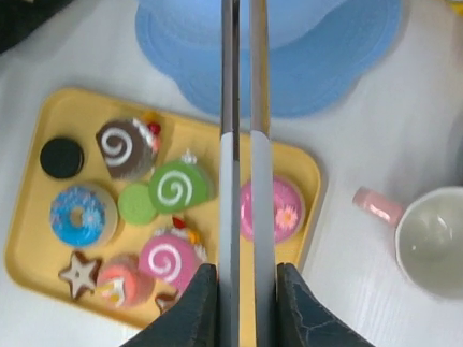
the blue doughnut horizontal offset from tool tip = Left by 17.4 cm
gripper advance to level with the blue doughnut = 22.6 cm
